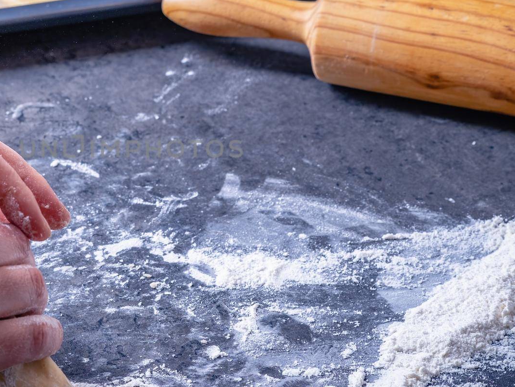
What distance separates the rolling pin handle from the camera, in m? About 0.564m.
